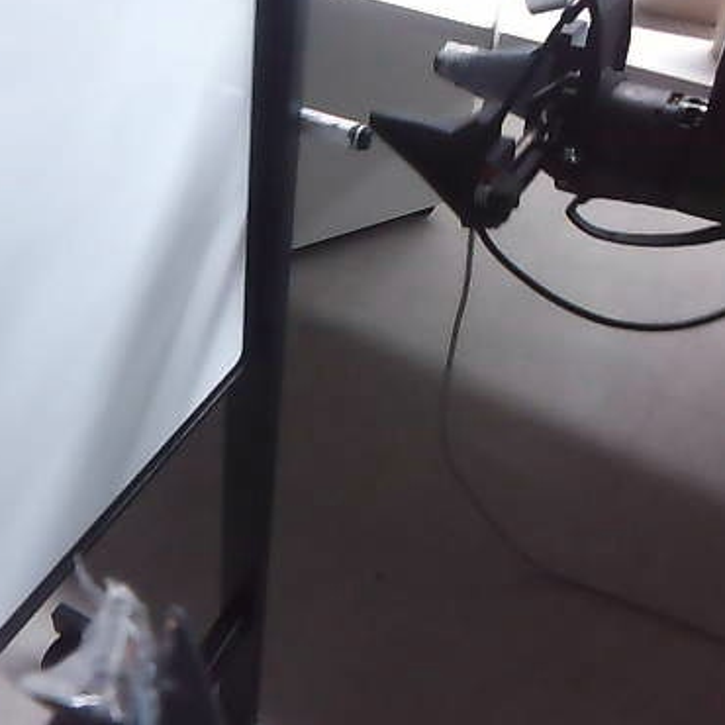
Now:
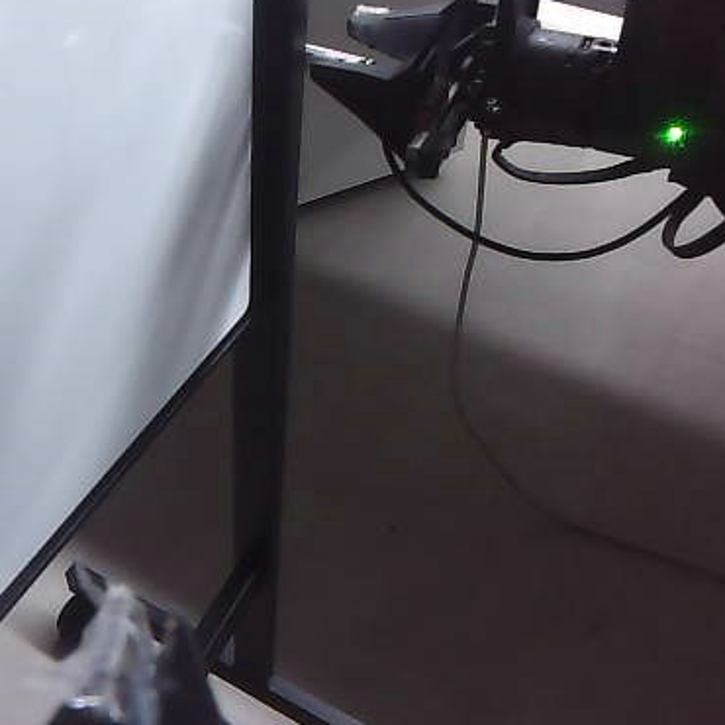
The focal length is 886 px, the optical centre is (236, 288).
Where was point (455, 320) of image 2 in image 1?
[444, 366]
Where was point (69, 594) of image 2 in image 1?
[54, 636]
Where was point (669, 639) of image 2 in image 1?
[652, 694]
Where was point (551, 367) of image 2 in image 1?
[539, 416]
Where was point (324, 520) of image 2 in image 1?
[311, 565]
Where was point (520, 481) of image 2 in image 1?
[506, 530]
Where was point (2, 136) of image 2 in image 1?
[11, 198]
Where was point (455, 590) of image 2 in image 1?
[440, 640]
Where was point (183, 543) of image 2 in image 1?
[169, 586]
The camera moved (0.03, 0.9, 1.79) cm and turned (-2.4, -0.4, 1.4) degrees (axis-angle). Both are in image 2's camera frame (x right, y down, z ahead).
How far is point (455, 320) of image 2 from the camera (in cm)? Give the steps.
Match in image 1: (444, 366)
Lens distortion: small
Without the rotation = (444, 366) rotated by (2.4, 0.4, -1.4) degrees = (451, 324)
Shift in x = 451 − 455 = -4 px, too small to triangulate
Estimated depth ≈ 161.3 cm
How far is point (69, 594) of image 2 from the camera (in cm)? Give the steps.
Match in image 1: (54, 636)
Lens distortion: small
Without the rotation = (54, 636) rotated by (2.4, 0.4, -1.4) degrees = (71, 598)
Shift in y = 598 − 594 = 4 px, too small to triangulate
Estimated depth ≈ 121.1 cm
